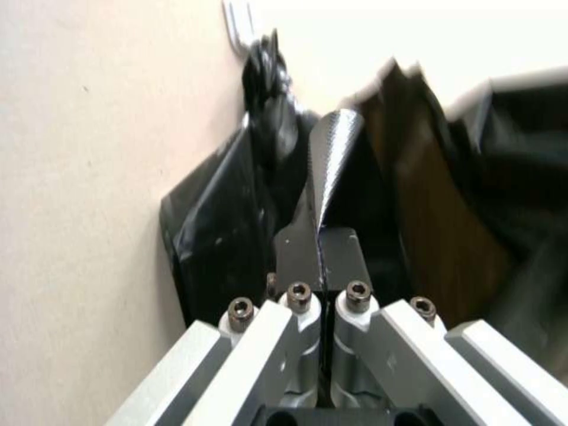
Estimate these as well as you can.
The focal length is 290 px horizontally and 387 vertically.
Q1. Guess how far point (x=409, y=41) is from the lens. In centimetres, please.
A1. around 48.7 cm

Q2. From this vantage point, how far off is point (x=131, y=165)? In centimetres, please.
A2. around 28.1 cm

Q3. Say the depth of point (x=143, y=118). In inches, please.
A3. around 11.2 in

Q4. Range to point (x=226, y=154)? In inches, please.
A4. around 11.9 in

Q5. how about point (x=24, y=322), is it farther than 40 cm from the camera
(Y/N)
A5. N

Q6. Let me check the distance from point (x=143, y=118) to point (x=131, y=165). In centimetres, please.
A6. around 3.7 cm

